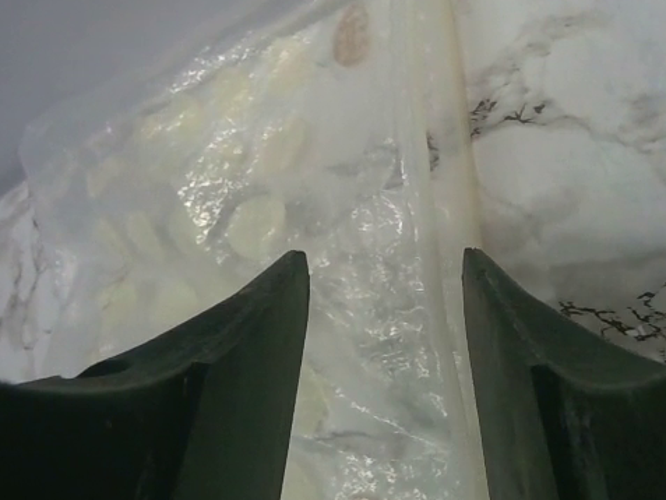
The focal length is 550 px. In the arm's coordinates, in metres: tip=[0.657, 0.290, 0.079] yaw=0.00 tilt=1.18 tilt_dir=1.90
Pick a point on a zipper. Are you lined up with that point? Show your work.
Zipper: pixel (423, 63)
Spot straight below the gripper: (483, 270)
Error right in the image: about -0.021 m
Error up in the image: about 0.082 m
Image right, in the arm's axes = (cos(yaw), sin(yaw)) = (cos(0.00), sin(0.00)) = (1.000, 0.000)
Image up, in the arm's axes = (-sin(yaw), cos(yaw)) = (0.000, 1.000)
Move = error right * image right + error up * image up = -0.021 * (1.000, 0.000) + 0.082 * (0.000, 1.000) = (-0.021, 0.082) m
New position = tip + move = (0.657, 0.290) + (-0.021, 0.082) = (0.636, 0.372) m
Length of the move = sqrt((-0.021)^2 + 0.082^2) = 0.085 m
Lined up (within 0.02 m)? 0.085 >= 0.02, so no
